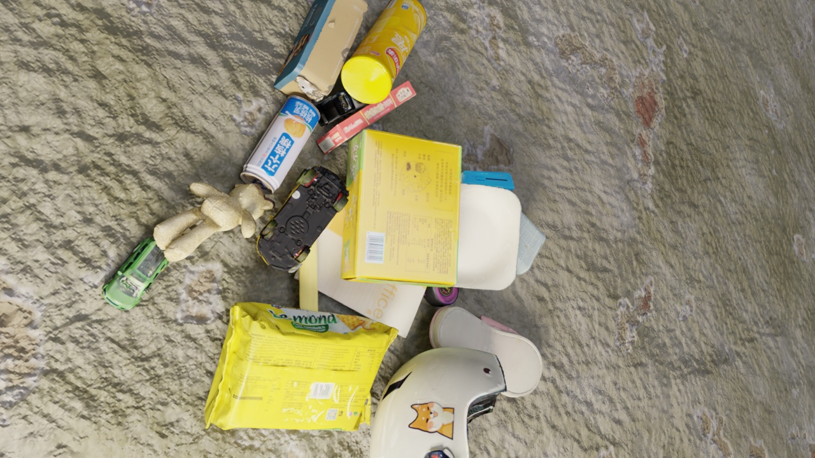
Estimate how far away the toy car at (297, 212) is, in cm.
76.7
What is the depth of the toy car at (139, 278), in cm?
68.6
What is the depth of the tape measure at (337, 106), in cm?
84.9
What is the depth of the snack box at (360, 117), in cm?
86.7
